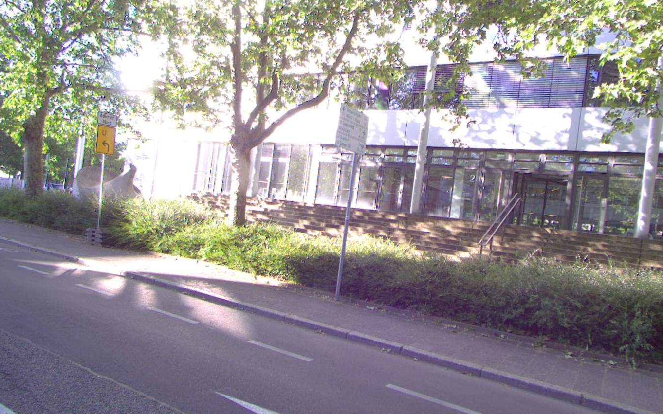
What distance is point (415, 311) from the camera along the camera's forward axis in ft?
28.3

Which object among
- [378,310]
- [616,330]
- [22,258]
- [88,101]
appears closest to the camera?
[616,330]

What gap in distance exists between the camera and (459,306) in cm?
828

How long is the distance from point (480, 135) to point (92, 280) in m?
17.1

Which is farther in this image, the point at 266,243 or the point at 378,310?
the point at 266,243

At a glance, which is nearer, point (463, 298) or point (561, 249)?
point (463, 298)

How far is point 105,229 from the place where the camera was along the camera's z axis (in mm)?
13296

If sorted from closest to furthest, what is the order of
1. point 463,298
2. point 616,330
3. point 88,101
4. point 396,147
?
point 616,330, point 463,298, point 88,101, point 396,147

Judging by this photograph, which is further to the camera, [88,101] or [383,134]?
[383,134]

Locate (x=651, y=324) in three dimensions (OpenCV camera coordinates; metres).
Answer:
(4.47, 1.58, 6.59)

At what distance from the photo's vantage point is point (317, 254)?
10.3 metres

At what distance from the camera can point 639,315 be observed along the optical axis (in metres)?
6.54

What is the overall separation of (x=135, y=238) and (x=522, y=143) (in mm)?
15531

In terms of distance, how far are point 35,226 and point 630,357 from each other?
16776mm

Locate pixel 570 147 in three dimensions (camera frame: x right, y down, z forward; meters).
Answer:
(9.57, -2.28, 19.17)

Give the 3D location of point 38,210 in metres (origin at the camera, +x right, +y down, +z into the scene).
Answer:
(-9.46, 0.11, 15.66)

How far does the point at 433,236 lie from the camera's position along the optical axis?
16.3m

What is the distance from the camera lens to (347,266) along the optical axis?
9798mm

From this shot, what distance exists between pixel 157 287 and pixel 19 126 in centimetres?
1191

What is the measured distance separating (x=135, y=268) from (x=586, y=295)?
8.67m

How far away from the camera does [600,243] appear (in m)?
14.4

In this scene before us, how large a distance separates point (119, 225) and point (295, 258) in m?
5.81

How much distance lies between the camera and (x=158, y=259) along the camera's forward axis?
11.9 meters
